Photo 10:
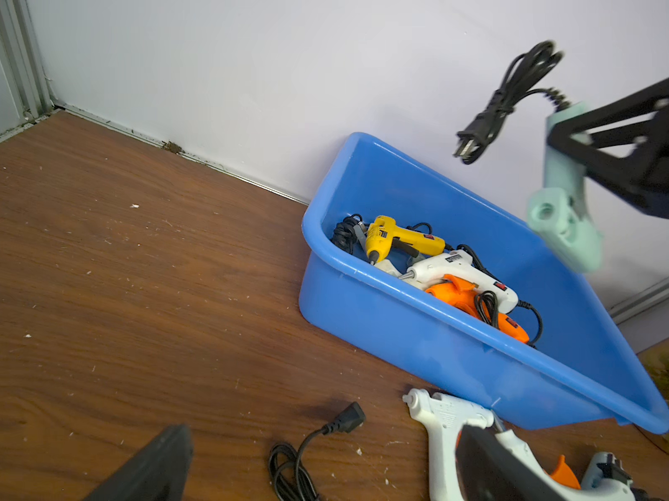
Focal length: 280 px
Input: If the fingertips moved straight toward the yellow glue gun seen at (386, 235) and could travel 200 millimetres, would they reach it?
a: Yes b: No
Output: b: No
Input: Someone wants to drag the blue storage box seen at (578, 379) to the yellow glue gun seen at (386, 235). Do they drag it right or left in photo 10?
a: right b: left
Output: b: left
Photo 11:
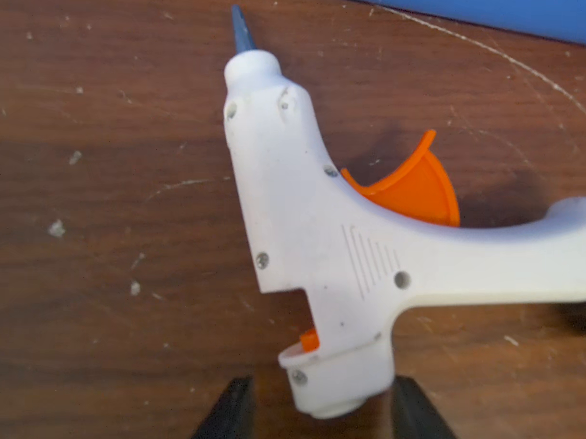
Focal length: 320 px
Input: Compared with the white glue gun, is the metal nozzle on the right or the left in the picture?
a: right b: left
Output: b: left
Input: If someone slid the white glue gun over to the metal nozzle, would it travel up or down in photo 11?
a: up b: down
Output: a: up
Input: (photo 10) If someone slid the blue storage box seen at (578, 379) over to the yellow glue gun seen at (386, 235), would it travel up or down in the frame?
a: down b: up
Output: b: up
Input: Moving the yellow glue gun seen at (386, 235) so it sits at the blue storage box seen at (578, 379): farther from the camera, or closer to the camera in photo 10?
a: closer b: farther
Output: a: closer
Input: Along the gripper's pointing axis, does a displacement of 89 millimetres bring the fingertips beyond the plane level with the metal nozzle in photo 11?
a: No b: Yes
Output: b: Yes
